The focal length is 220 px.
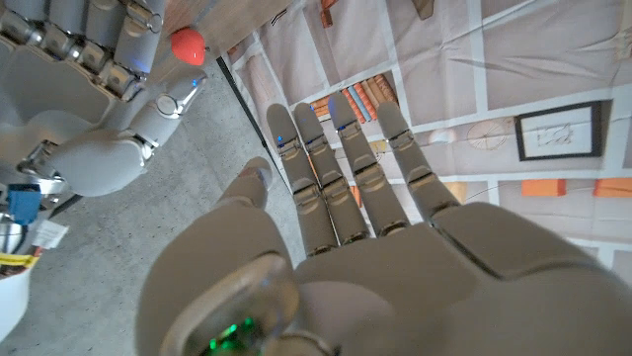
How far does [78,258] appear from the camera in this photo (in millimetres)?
653

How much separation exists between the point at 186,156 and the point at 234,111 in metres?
0.270

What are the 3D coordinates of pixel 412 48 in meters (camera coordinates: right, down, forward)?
(0.216, -0.264, 0.470)

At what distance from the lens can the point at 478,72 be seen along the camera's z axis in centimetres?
42.9

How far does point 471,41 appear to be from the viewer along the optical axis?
41.1 centimetres

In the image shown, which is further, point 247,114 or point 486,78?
point 247,114

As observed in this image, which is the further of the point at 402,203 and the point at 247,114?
the point at 247,114

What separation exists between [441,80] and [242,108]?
0.790 metres

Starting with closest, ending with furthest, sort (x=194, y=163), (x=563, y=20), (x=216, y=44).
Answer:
(x=563, y=20) → (x=216, y=44) → (x=194, y=163)

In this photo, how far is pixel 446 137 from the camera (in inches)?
20.56

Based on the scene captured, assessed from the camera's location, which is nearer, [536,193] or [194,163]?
[536,193]

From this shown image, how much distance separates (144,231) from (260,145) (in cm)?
55.1

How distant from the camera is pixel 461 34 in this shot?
0.414 meters

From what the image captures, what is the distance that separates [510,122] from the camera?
0.440 metres

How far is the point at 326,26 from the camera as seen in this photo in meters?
0.541

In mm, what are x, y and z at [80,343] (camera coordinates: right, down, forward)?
(-704, 449, 673)

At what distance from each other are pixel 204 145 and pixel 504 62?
3.008 feet

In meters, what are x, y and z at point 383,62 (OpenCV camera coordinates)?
(0.169, -0.259, 0.514)

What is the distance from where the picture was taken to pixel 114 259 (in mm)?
711

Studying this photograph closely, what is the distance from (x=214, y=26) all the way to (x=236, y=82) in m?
0.369

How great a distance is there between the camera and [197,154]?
33.93 inches

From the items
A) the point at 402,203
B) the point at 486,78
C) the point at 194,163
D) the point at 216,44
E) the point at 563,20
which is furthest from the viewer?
the point at 194,163

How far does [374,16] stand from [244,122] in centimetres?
68.3
